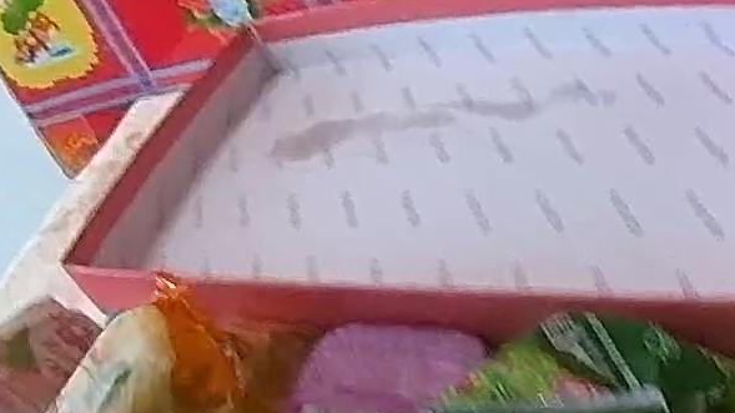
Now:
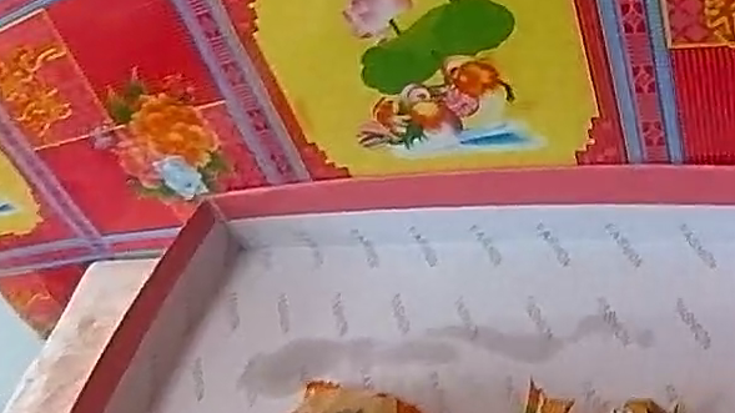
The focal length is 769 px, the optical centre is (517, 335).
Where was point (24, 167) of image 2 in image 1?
[89, 9]
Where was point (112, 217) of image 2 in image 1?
[162, 51]
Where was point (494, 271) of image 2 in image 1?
[489, 66]
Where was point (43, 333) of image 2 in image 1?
[82, 183]
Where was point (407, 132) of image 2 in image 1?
out of view
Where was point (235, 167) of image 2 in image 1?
out of view
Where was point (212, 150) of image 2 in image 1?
out of view
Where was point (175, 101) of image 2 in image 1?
out of view
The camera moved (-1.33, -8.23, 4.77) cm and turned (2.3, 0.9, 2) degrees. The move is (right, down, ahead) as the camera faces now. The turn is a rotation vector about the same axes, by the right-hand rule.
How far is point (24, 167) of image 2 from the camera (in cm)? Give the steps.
In image 1: (89, 9)
Lens distortion: too large to triangulate
Depth by eye ≈ 32.5 cm
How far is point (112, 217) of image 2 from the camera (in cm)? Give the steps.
In image 1: (162, 51)
Lens distortion: too large to triangulate
Depth by eye ≈ 34.5 cm
